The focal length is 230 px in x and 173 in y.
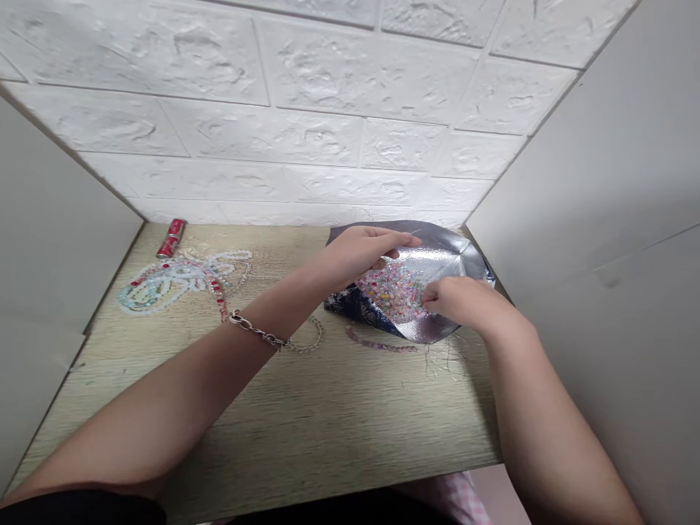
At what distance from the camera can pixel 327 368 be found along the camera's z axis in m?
0.25

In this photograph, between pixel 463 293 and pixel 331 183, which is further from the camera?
pixel 331 183

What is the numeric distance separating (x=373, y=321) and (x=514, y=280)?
0.684ft

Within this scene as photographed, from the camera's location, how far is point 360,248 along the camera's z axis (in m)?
0.19

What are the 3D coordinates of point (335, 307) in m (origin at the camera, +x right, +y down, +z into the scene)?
(-0.017, 0.072, 0.283)

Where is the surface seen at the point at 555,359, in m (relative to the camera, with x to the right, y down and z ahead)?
(0.233, 0.147, 0.242)

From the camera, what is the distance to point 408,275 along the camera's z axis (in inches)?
13.36

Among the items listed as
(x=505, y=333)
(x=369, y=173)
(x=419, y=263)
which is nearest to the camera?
(x=505, y=333)

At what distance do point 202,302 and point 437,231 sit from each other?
0.33 m

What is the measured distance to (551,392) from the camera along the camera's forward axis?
17.0cm

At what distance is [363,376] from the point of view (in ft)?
0.80

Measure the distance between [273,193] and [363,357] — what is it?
1.025 ft

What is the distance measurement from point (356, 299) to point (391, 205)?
224mm

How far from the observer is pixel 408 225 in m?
0.32

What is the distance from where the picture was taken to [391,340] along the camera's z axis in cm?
27.0

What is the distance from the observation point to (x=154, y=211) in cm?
37.7

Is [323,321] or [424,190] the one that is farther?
[424,190]

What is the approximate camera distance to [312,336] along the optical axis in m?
0.27

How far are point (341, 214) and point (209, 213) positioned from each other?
205 mm

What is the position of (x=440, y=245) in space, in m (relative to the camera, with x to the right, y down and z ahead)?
(0.140, -0.035, 0.346)

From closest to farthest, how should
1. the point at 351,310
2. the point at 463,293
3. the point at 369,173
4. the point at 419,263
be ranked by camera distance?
the point at 463,293 → the point at 351,310 → the point at 369,173 → the point at 419,263

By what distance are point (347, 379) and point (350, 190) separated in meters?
0.32
